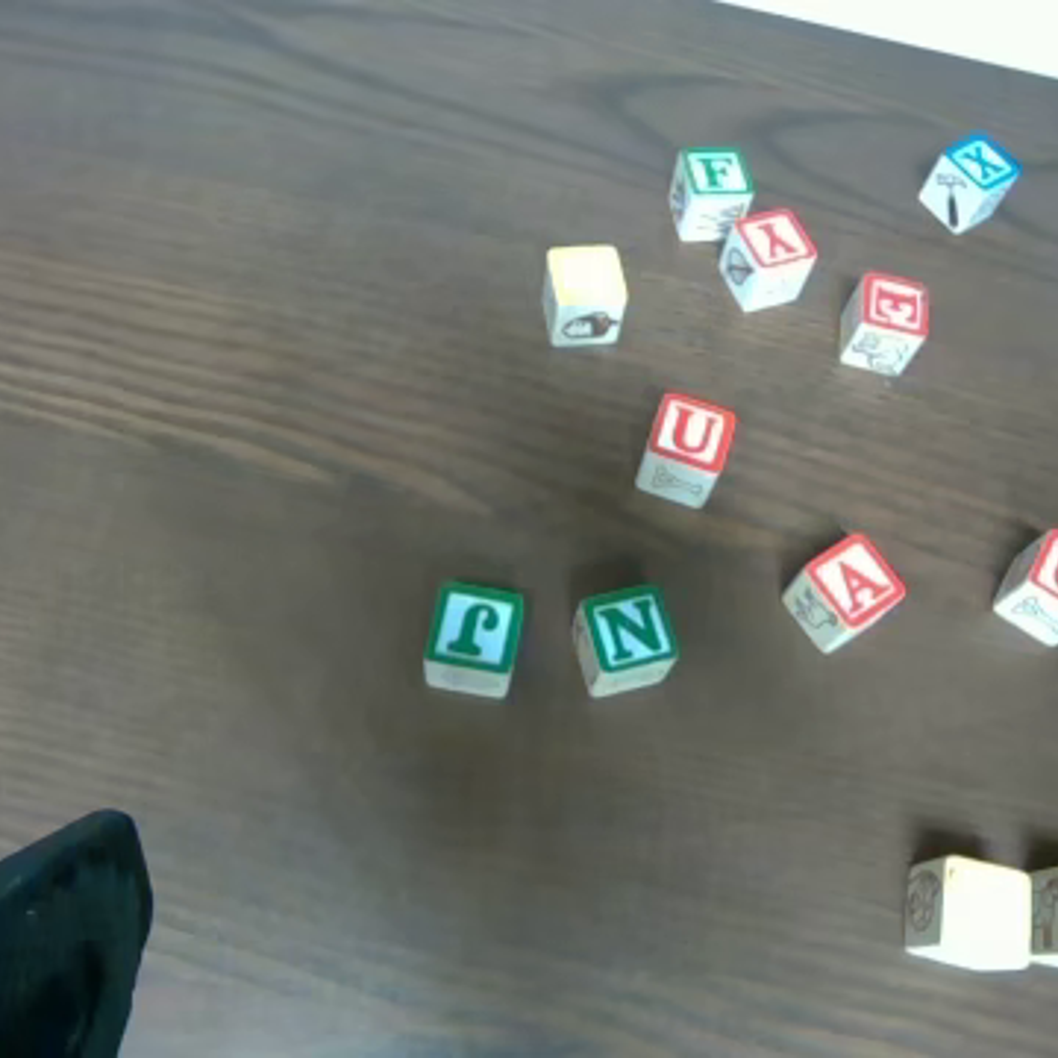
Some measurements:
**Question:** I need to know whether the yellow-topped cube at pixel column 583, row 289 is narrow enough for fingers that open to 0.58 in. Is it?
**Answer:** No

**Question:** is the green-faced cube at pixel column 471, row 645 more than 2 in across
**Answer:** No

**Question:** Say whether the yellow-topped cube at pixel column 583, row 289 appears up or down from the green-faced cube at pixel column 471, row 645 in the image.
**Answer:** Up

